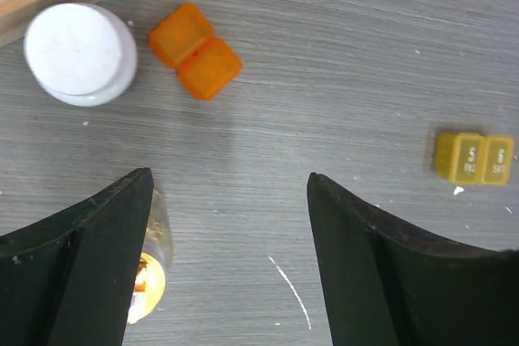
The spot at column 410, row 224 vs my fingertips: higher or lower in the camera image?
Lower.

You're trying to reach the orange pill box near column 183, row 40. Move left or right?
Left.

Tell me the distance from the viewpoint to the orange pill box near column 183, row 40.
22.3 cm.

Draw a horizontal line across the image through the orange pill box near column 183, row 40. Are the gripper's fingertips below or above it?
Below.

